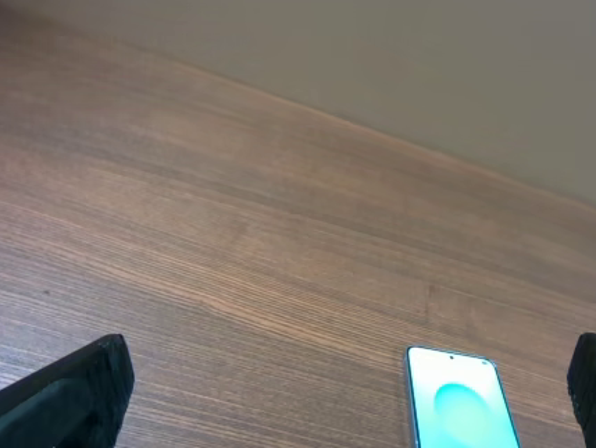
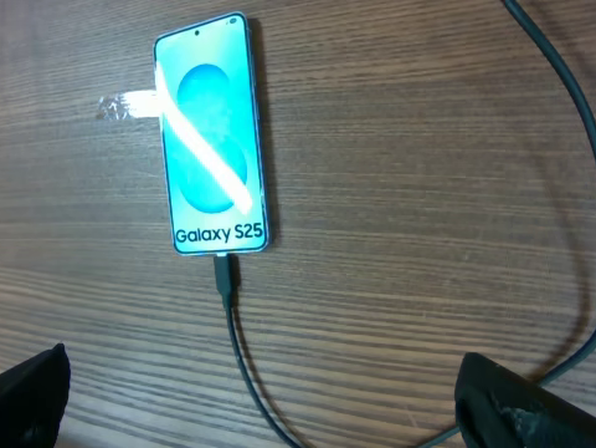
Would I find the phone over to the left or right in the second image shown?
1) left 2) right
1
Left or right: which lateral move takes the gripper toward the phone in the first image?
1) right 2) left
1
